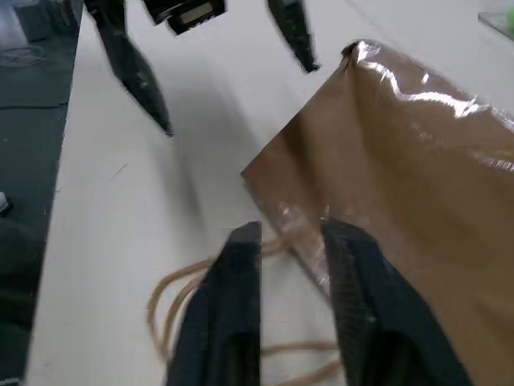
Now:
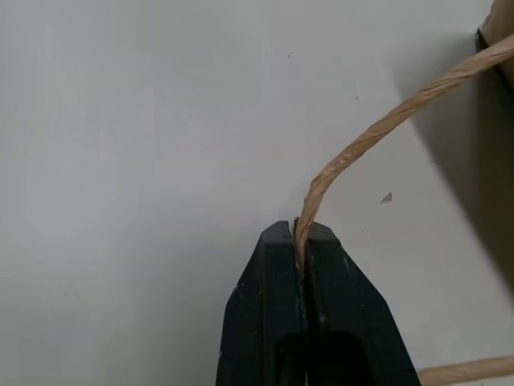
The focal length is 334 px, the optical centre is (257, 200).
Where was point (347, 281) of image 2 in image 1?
on the gripper
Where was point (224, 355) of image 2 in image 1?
on the gripper
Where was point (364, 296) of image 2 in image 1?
on the gripper
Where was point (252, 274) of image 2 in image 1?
on the gripper
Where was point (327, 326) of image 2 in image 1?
on the gripper
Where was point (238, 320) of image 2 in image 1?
on the gripper
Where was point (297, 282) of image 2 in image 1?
on the gripper
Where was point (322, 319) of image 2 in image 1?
on the gripper
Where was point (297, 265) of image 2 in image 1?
on the gripper
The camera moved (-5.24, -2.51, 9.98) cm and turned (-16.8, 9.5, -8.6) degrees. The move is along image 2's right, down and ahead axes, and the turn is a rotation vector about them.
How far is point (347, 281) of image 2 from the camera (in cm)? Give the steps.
Same point in image 1: it moves with the camera, so can't triangulate
Depth by eye: about 6.7 cm
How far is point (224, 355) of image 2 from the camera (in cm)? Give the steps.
Same point in image 1: it moves with the camera, so can't triangulate
Depth by eye: about 5.7 cm
